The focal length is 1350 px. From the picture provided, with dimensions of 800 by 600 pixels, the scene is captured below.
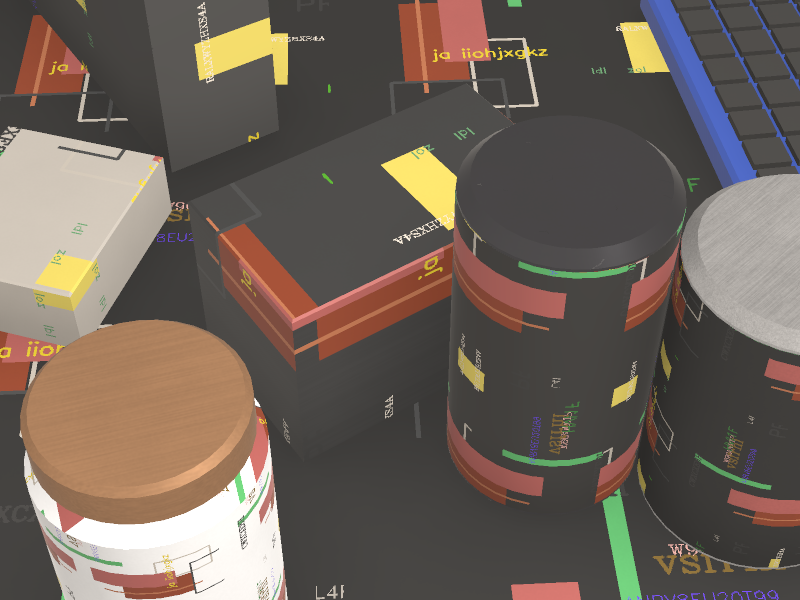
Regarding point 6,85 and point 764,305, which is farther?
point 6,85

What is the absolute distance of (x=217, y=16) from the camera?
0.535 m

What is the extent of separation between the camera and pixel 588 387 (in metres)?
0.401

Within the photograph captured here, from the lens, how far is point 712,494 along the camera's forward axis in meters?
0.414

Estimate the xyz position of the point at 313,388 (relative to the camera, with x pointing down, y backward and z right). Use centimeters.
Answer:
(2.9, -44.2, -2.8)

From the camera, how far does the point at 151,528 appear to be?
339 millimetres

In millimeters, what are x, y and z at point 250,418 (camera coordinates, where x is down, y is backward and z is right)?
(30, -345, -38)

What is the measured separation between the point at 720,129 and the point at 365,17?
0.185 meters

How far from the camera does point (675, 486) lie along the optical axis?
0.426 meters

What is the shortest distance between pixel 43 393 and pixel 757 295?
0.632 feet

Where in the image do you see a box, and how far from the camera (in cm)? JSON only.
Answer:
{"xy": [71, 230], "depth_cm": 50.5}

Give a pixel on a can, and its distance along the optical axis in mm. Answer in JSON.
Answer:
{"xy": [557, 308], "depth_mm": 376}

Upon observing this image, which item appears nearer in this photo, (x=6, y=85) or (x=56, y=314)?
(x=56, y=314)

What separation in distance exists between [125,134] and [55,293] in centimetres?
13.0

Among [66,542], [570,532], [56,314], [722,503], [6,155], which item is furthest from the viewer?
[6,155]

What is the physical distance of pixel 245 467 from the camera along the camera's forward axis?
35.2cm

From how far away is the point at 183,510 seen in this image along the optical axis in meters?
0.337

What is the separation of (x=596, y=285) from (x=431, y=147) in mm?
123

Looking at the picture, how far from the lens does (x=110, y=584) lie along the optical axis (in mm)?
352
